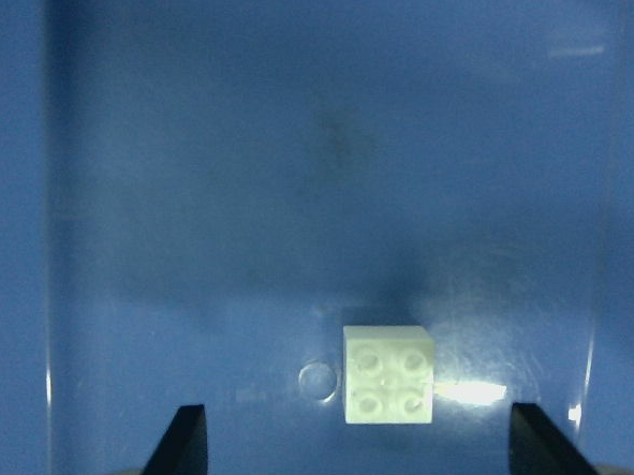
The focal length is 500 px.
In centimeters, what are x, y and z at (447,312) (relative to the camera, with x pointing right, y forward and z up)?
(5.3, 20.2, -3.1)

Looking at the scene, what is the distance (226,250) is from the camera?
0.195 metres

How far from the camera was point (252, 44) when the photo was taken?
0.611 feet

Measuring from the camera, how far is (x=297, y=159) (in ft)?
0.630

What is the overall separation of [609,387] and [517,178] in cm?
9.8

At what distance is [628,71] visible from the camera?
191 mm

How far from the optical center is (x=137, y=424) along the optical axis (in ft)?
0.666

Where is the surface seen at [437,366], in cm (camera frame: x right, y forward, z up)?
(5.0, 20.5, -5.3)

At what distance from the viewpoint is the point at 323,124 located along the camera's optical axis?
19.1 cm

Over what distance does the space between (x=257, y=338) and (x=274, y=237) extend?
41 millimetres

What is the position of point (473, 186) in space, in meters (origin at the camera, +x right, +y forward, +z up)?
(0.062, 0.195, 0.020)

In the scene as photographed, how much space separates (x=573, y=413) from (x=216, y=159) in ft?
0.598

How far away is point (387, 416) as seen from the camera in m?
0.180

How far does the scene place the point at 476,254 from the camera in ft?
0.653

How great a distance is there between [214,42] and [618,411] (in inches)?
8.79

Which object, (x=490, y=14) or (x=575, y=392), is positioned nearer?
(x=490, y=14)

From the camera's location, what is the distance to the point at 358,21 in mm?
186

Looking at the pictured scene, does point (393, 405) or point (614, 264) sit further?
point (614, 264)

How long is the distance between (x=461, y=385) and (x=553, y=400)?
0.040 m

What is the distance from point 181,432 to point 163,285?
0.257 feet

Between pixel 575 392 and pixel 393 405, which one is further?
pixel 575 392
